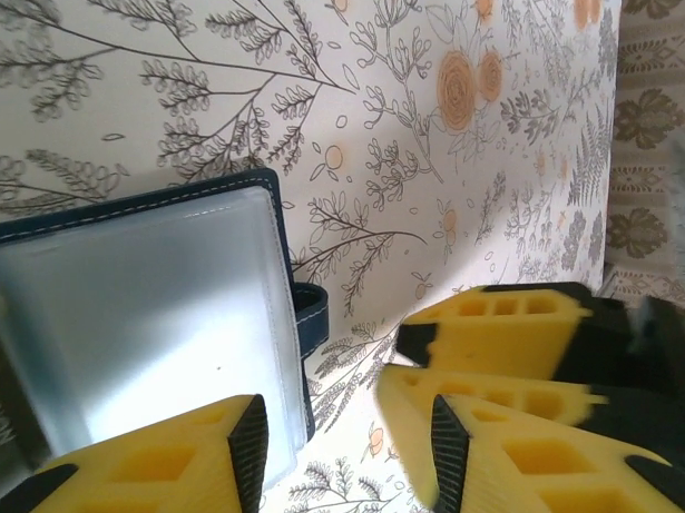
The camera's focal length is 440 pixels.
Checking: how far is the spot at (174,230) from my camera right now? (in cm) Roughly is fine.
approximately 11 cm
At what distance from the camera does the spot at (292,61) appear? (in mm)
approximately 141 mm
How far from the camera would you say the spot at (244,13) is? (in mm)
approximately 126 mm
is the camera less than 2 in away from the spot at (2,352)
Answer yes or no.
no
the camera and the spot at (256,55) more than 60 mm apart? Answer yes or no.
yes
